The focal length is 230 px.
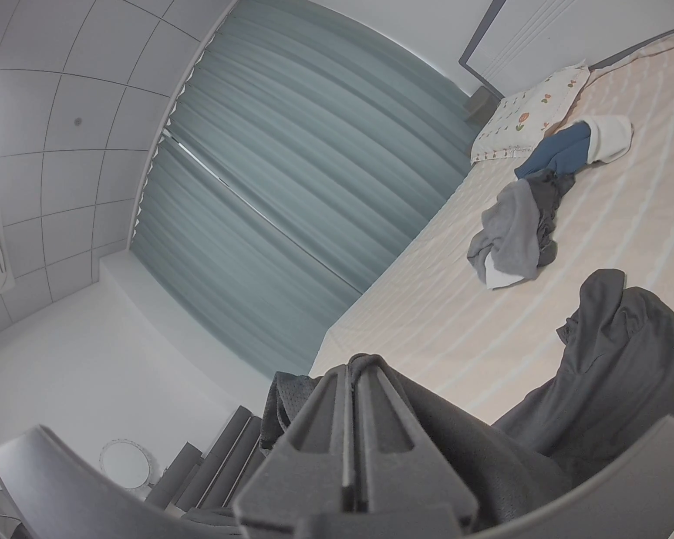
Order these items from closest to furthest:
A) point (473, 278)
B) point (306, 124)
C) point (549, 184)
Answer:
1. point (549, 184)
2. point (473, 278)
3. point (306, 124)

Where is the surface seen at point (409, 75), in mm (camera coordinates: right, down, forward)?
(509, -1365, 1216)

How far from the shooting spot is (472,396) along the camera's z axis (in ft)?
1.043

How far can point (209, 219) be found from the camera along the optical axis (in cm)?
193.3

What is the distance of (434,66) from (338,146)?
93.0 centimetres

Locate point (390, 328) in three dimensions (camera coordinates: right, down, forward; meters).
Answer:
(0.189, 0.214, 0.787)

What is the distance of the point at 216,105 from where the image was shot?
1.542 meters

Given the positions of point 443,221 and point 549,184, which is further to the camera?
point 443,221

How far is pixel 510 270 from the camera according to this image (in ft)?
1.188

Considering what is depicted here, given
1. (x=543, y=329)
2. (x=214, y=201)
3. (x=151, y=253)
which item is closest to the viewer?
(x=543, y=329)

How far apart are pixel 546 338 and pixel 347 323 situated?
1.148m

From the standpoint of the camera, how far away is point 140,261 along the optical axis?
239.5cm

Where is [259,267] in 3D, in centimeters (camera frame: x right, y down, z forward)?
(-69.8, -0.7, 199.2)

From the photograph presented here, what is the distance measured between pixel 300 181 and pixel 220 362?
2.117 m

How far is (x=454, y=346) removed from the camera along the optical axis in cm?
44.2

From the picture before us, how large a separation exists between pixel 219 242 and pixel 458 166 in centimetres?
213.4

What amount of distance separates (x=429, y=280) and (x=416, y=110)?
1287 mm

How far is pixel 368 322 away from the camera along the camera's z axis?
1050 mm

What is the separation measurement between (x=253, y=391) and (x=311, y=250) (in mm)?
1765

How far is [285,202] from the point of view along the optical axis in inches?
68.06

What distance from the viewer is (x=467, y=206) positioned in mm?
848

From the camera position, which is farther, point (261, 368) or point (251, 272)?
point (261, 368)

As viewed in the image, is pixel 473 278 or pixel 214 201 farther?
pixel 214 201
